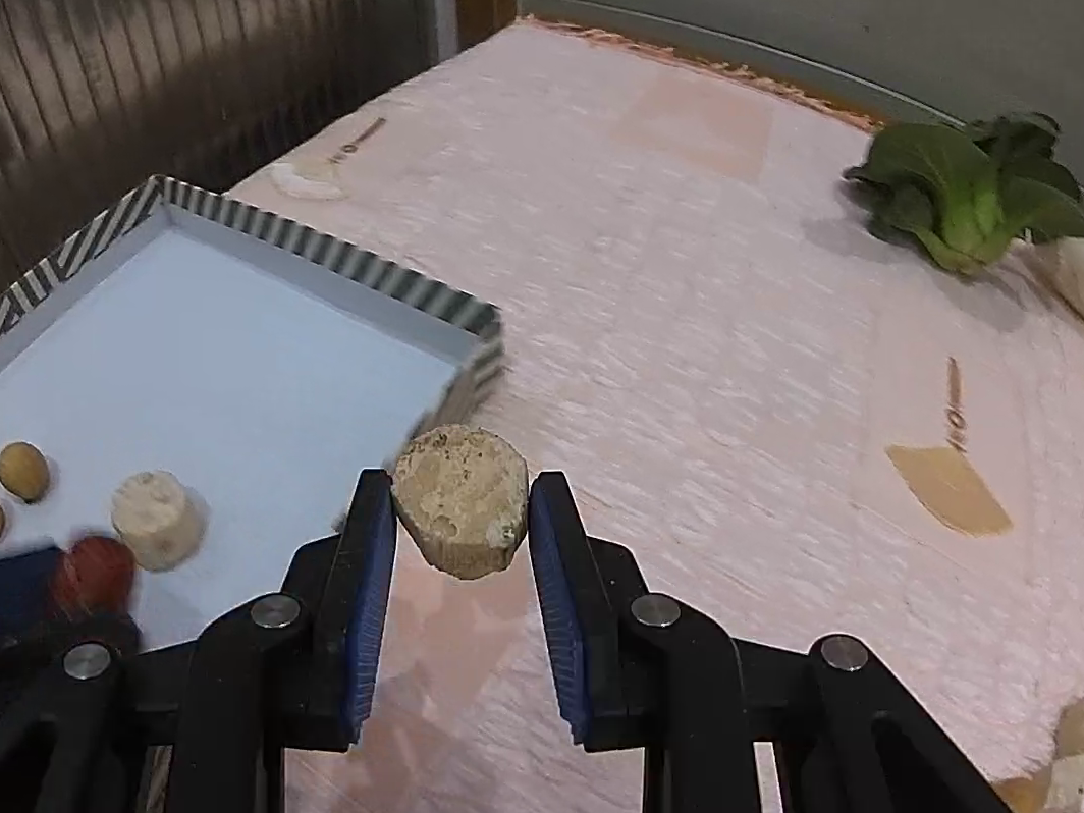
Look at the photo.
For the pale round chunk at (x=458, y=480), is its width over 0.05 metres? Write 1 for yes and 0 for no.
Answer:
0
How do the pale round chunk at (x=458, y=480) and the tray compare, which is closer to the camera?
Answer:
the pale round chunk
